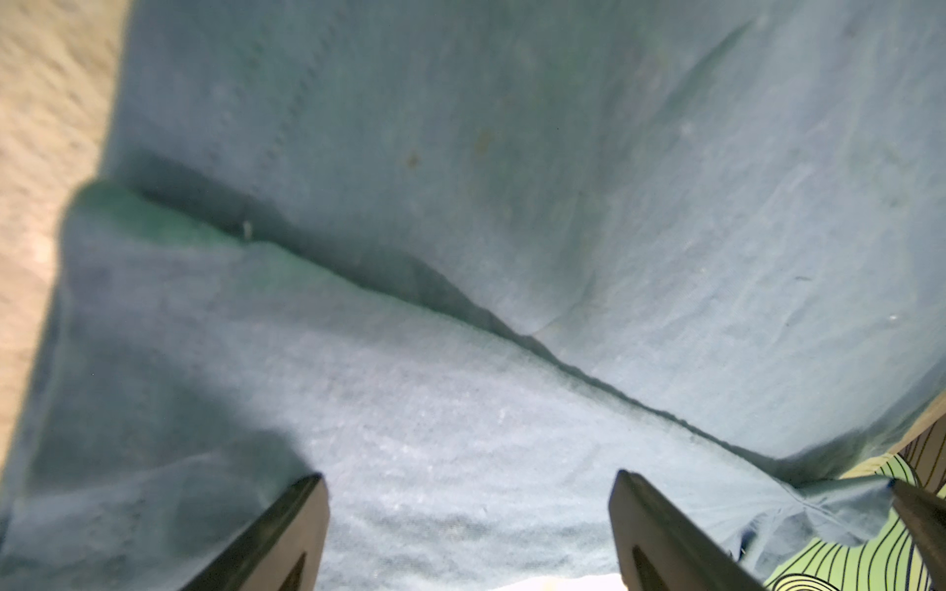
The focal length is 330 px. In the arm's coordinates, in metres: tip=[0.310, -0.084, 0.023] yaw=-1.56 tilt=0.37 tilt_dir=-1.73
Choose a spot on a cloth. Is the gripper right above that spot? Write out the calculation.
Cloth: pixel (622, 204)
Where the gripper would land: (451, 444)
Gap right in the picture ≈ 0.051 m
Gap up in the picture ≈ 0.066 m
Picture right, in the arm's axes = (cos(yaw), sin(yaw)) = (cos(-1.56), sin(-1.56)) = (0.011, -1.000)
Picture up, in the arm's axes = (-sin(yaw), cos(yaw)) = (1.000, 0.011)
Move = gap right × picture right + gap up × picture up = 0.051 × (0.011, -1.000) + 0.066 × (1.000, 0.011) = (0.067, -0.050) m
Goal = tip + move = (0.310, -0.084) + (0.067, -0.050) = (0.377, -0.134) m
Distance to move = √(0.067² + (-0.050)²) = 0.084 m
Lined up (within 0.02 m)? 0.084 ≥ 0.02, so no
